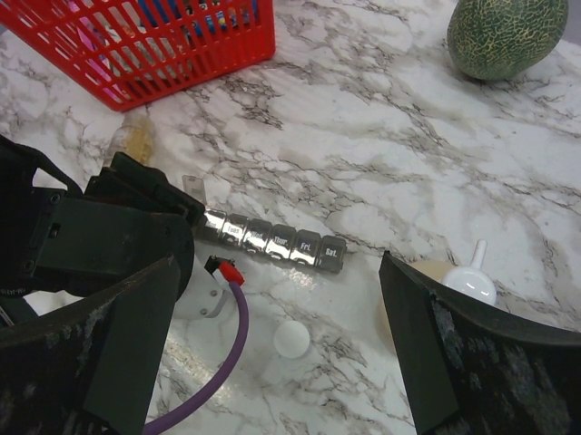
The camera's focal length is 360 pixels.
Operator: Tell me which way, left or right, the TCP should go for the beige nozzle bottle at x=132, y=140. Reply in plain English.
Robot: The beige nozzle bottle at x=132, y=140? left.
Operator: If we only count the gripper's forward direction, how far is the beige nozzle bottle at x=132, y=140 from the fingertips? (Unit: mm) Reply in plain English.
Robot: I'd say 289 millimetres.
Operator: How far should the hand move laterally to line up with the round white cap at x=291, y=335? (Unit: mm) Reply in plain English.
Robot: It comes to 5 millimetres to the right.
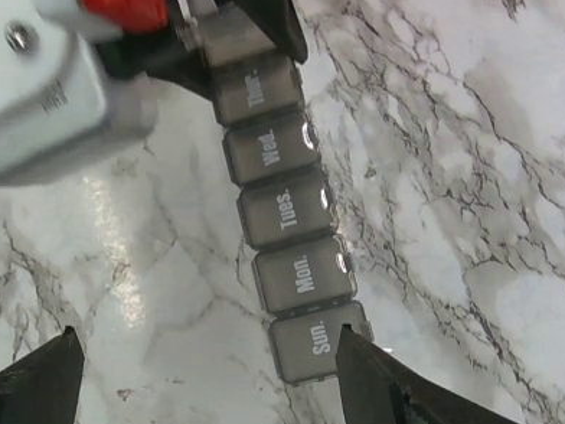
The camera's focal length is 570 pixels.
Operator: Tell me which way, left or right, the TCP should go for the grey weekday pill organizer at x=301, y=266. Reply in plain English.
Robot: The grey weekday pill organizer at x=301, y=266? right.
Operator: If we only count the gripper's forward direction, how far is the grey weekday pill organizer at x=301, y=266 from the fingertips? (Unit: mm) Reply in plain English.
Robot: I'd say 75 millimetres.
